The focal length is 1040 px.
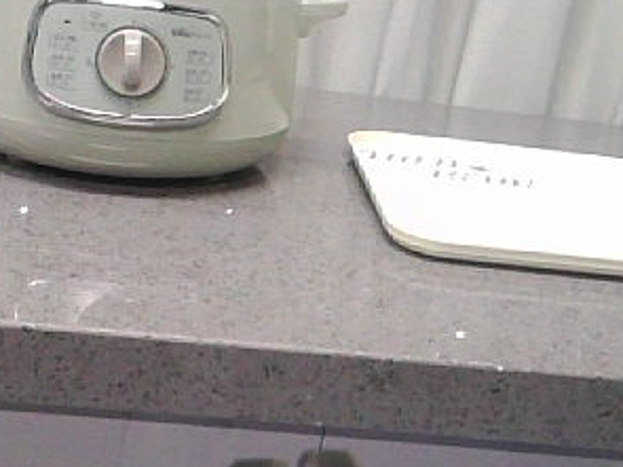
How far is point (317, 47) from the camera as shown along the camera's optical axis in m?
1.081

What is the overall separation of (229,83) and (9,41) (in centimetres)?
13.1

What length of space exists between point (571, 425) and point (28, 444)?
255 mm

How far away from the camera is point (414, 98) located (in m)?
1.092

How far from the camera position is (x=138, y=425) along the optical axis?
481 mm

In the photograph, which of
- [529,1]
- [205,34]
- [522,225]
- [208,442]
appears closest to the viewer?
[208,442]

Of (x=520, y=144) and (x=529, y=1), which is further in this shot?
(x=529, y=1)

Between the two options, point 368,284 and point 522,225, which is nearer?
point 368,284

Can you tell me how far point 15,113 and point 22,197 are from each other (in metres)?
0.052

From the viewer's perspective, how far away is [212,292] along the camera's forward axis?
0.516m

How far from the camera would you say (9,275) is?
500mm

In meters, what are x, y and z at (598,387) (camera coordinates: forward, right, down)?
(0.492, 0.134, 0.072)

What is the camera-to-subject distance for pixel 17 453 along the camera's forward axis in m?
0.479

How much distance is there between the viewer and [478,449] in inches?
19.82

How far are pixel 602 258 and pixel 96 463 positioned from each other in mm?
315

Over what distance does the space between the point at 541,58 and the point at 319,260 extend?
1.938ft

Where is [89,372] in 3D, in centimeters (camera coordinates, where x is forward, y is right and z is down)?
(46.2, -9.9, 6.2)

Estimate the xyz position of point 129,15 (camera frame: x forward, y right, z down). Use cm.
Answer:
(59.7, -10.3, -12.4)

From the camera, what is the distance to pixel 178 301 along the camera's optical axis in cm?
50.1

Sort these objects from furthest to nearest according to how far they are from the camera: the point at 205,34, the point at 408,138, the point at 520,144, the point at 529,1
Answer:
the point at 529,1
the point at 520,144
the point at 408,138
the point at 205,34

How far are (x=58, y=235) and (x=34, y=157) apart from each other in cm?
9.7

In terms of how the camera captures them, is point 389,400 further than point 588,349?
No

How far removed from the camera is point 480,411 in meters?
0.490
